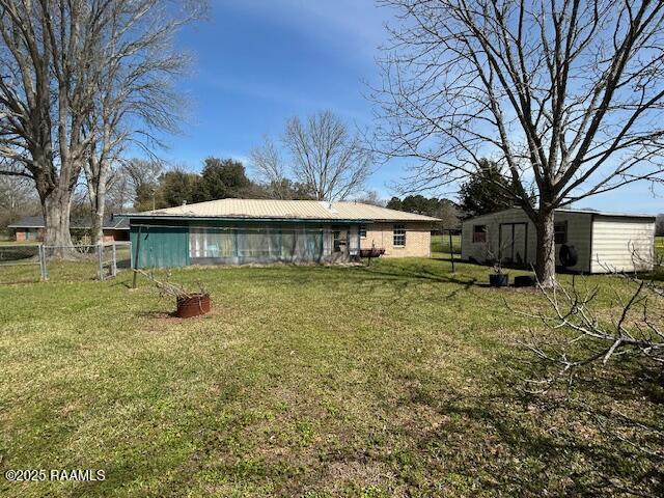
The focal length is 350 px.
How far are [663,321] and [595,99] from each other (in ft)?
17.9

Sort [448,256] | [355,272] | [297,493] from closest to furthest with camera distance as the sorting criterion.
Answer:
[297,493], [355,272], [448,256]

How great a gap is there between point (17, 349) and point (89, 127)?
19700mm

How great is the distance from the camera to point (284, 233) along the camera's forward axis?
54.6 feet

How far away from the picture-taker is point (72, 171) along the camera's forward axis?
17828 millimetres

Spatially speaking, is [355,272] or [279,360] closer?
[279,360]

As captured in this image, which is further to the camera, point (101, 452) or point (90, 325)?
point (90, 325)

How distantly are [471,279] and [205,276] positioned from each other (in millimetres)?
9150

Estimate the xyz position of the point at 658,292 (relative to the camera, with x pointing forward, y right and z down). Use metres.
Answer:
(1.99, 1.86, 0.25)

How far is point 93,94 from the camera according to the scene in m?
18.2

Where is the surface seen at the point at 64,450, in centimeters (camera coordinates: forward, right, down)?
(268, -205, 155)

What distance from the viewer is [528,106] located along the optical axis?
9203 millimetres

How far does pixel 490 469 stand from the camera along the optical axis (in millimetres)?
2486

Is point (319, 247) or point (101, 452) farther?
point (319, 247)

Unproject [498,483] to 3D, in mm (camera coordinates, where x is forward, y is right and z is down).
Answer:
(2350, 1120, 1580)

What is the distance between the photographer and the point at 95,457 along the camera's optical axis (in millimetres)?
2619

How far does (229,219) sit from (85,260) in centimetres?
710

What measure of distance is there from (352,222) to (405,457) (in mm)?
15458

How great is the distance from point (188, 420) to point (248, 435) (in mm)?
627

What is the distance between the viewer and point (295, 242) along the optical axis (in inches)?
663

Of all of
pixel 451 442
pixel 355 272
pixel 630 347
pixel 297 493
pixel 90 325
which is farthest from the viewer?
pixel 355 272

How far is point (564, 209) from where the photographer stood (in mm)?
16453

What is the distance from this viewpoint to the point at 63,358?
460 cm
